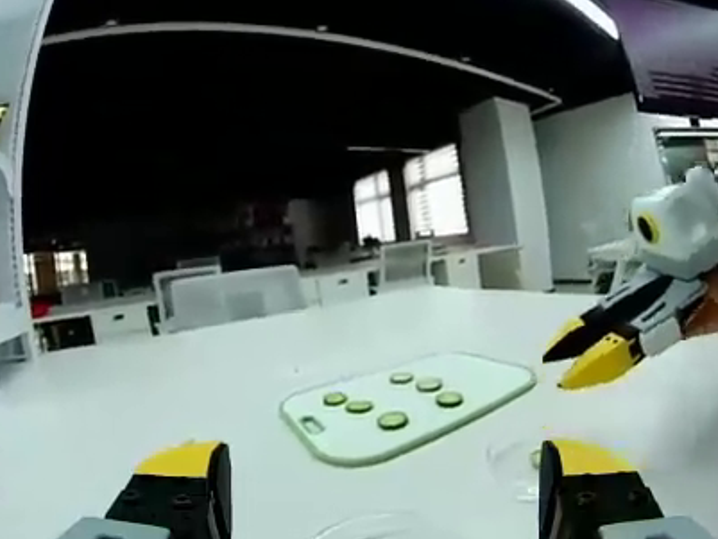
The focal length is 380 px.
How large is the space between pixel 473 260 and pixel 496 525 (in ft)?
10.863

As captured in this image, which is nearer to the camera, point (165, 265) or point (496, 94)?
point (165, 265)

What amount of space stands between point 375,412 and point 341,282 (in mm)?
2344

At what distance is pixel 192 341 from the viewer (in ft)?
2.960

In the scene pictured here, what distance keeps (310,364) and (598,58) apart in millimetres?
4692

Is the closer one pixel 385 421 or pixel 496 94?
pixel 385 421

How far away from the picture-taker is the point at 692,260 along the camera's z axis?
0.193 m

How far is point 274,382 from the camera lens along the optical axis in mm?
548

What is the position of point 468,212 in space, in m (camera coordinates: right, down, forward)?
(1.432, -0.752, 4.796)

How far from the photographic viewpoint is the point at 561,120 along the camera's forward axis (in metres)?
4.428

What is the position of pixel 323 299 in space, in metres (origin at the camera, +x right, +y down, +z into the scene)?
(-0.253, 0.215, 2.662)

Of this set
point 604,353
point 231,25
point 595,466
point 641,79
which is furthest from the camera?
point 231,25

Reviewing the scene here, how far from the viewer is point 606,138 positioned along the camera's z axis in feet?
12.767

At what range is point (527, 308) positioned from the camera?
80.5 cm

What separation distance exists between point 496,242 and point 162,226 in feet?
12.858

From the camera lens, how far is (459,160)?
479.3 centimetres

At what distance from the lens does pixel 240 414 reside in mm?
436

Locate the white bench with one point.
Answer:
(65, 453)
